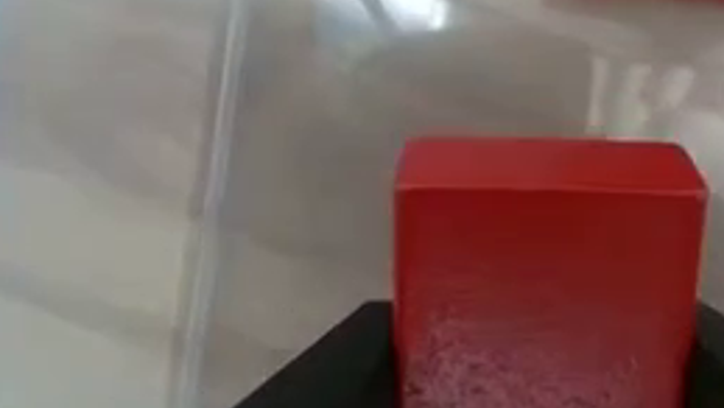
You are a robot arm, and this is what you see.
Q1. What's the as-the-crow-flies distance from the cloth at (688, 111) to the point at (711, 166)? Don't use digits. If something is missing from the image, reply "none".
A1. none

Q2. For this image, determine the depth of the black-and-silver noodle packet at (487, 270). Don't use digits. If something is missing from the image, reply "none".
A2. none

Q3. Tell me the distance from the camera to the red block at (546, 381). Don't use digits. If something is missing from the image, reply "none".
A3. Nine centimetres.

